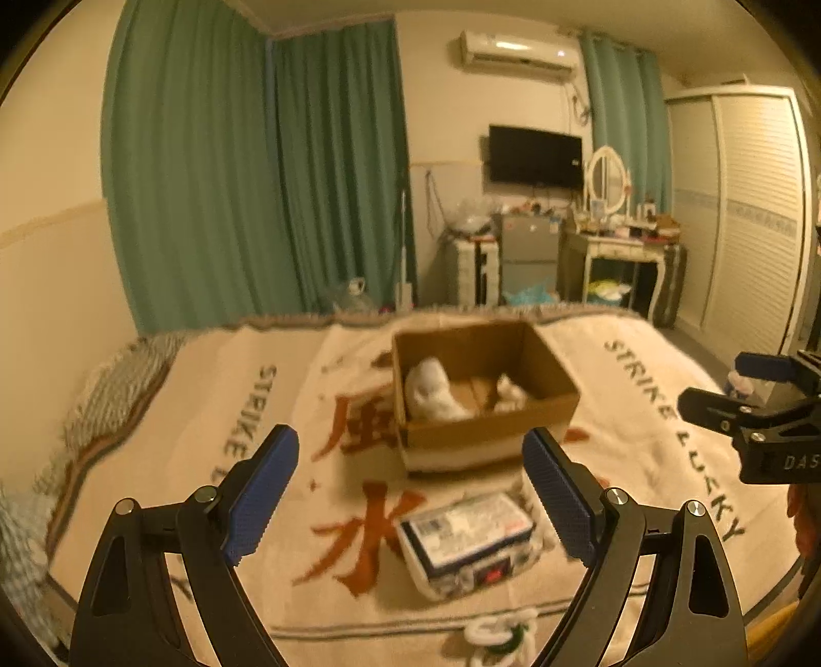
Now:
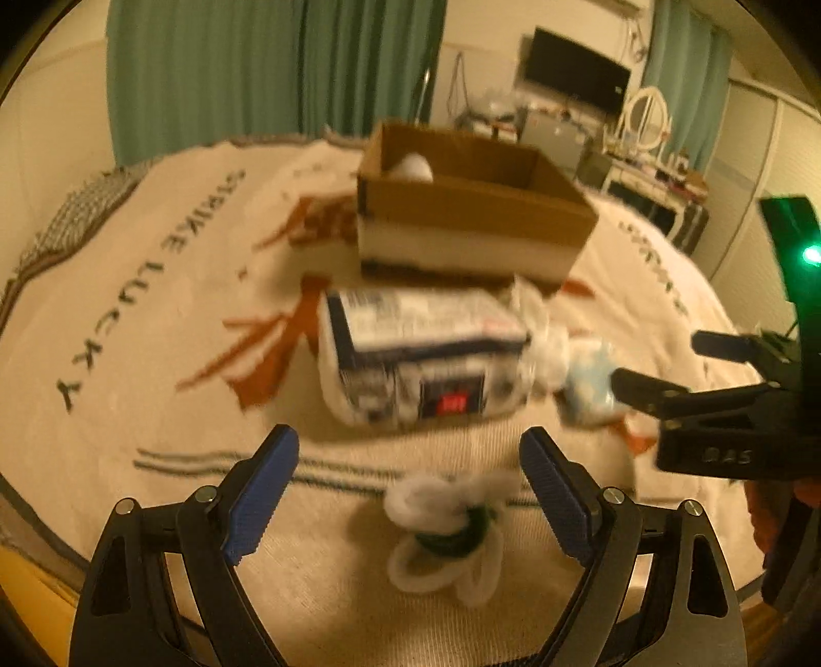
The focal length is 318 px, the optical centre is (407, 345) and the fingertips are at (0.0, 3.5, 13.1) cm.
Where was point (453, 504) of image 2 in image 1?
[503, 627]
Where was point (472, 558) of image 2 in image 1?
[516, 653]
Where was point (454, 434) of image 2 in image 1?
[497, 586]
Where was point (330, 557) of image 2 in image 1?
out of view
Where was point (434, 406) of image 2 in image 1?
[483, 580]
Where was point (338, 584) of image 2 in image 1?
out of view
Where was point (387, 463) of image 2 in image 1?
[460, 613]
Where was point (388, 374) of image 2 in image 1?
[455, 574]
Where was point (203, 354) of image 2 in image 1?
[306, 557]
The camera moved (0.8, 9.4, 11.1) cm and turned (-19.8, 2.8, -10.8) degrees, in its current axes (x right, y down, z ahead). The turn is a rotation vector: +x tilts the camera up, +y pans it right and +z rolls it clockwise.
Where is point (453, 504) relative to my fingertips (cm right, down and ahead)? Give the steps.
Same point in image 1: (503, 627)
Lens distortion: too large to triangulate
Depth: about 12.5 cm
Right of the camera: about 2.0 cm
Down from the camera: about 6.9 cm
From the fingertips = (right, down, depth) - fingertips = (2.0, 6.9, 12.5) - (0.0, 3.5, 13.1) = (2.0, 3.4, -0.6) cm
Is that point where the fingertips would close? no
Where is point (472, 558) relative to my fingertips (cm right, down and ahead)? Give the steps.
Same point in image 1: (516, 653)
Lens distortion: too large to triangulate
Depth: about 12.2 cm
Right of the camera: about 3.1 cm
Down from the camera: about 10.0 cm
From the fingertips = (right, down, depth) - fingertips = (3.1, 10.0, 12.2) - (0.0, 3.5, 13.1) = (3.1, 6.5, -0.9) cm
Is that point where the fingertips would close? no
